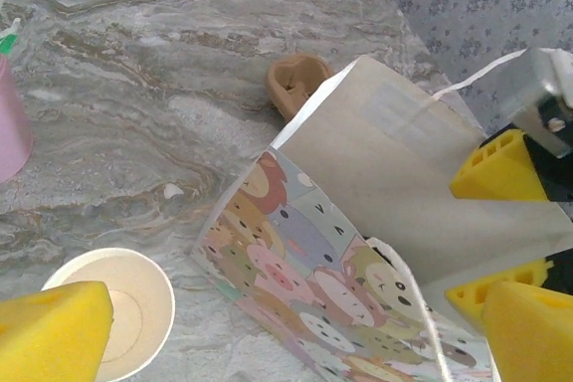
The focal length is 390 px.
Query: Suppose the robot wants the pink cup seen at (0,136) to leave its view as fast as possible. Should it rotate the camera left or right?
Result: Right
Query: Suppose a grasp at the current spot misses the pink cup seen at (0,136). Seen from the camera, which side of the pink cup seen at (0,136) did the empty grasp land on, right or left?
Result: Right
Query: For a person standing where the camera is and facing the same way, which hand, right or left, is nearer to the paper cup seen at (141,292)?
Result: Left
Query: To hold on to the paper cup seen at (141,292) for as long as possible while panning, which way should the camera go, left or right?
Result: Left
